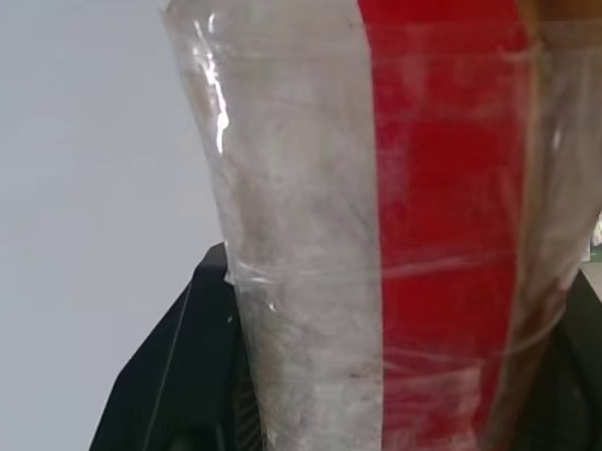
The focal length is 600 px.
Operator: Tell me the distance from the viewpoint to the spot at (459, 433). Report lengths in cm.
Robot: 7.0 cm
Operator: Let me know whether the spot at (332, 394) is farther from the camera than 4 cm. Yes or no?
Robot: yes
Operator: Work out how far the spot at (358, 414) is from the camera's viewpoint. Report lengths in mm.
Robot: 70 mm
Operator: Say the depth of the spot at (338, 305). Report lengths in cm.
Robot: 6.5 cm
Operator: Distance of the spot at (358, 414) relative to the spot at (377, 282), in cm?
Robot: 1.7 cm
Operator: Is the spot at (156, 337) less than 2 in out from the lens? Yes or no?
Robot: no
